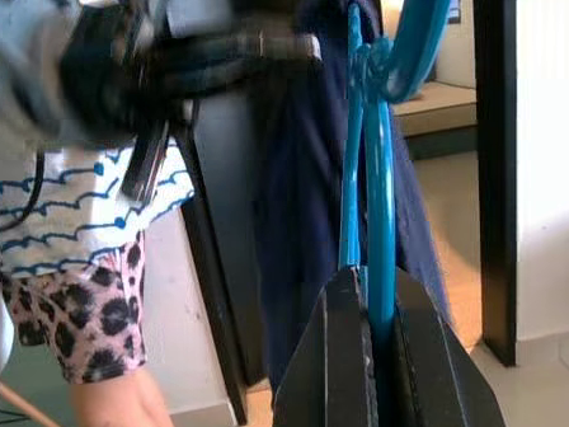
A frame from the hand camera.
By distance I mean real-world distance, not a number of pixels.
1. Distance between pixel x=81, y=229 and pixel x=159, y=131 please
approx. 60.6 centimetres
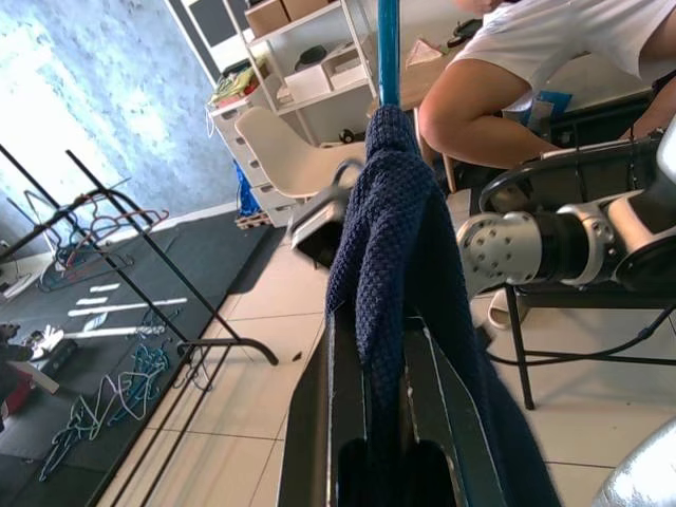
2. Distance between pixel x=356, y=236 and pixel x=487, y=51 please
approx. 101.6 centimetres
